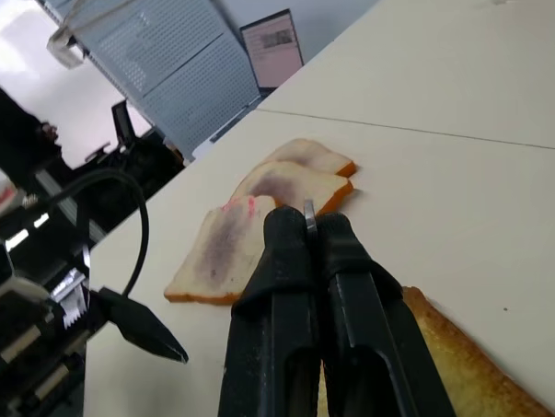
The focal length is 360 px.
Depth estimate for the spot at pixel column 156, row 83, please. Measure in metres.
about 1.41 m
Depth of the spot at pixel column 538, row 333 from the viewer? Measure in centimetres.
about 17 cm
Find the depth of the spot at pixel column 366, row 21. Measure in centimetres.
about 70 cm
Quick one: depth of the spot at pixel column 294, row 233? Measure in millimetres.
about 85 mm
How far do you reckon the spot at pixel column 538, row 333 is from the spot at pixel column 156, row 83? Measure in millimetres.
about 1482 mm
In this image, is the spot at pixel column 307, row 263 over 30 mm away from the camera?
yes
